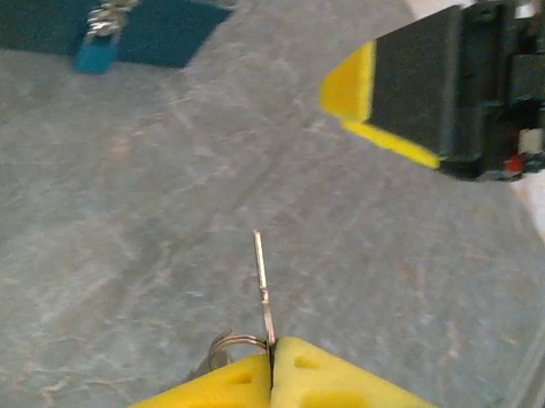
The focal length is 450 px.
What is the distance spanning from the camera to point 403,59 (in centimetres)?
18.8

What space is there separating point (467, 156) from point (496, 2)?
0.204ft

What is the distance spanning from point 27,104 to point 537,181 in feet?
2.28

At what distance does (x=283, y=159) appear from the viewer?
0.40m

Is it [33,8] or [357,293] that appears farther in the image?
[357,293]

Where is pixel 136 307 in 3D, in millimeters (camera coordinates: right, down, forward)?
(-82, 62, 270)

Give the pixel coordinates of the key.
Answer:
(263, 285)

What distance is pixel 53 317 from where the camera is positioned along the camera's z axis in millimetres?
241

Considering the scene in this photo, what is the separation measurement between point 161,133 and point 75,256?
0.11 m

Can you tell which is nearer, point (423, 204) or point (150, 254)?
point (150, 254)

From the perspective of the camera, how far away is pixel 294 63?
1.501ft

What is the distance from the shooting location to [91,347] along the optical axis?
0.809 ft

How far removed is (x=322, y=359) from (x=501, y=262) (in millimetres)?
561

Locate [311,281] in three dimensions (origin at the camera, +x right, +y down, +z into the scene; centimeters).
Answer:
(3.1, 6.1, 36.2)

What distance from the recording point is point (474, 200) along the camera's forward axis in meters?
0.58

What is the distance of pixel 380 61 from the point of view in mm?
191

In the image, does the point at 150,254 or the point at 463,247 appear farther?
the point at 463,247

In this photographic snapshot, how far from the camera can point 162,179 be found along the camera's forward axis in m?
0.31
